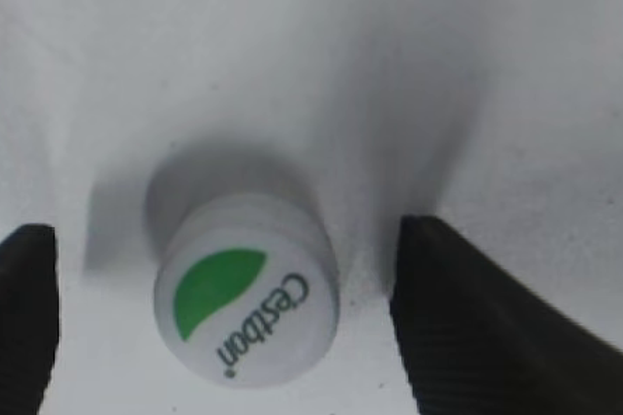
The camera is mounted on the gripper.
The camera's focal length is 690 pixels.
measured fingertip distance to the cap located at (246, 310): 14mm
